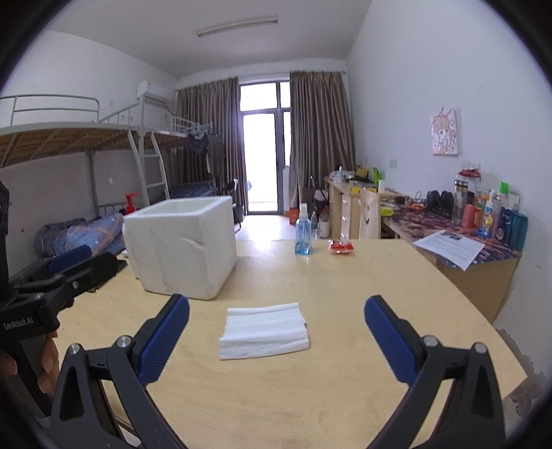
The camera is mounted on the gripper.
Input: I'd like the distance from the camera to the box @ (181, 247). Roughly is fine.
Output: roughly 0.3 metres
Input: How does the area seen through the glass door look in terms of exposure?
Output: Very bright and overexposed.
Input: Which of these is closer to the viewer: the towel @ (264, 331) or point (352, 360)?
Output: point (352, 360)
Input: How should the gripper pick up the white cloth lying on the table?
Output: Pinch a fold or an edge of the cloth between the fingers and lift it gently.
Input: Checking: how far is point (277, 155) from the box @ (181, 247)? Roughly is fine.
Output: roughly 3.7 metres
Input: How far is the towel @ (264, 331) located from point (385, 319)? Roughly is fine.
Output: roughly 0.2 metres
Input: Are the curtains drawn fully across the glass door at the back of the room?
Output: No, they are pulled apart, leaving the glass door uncovered.
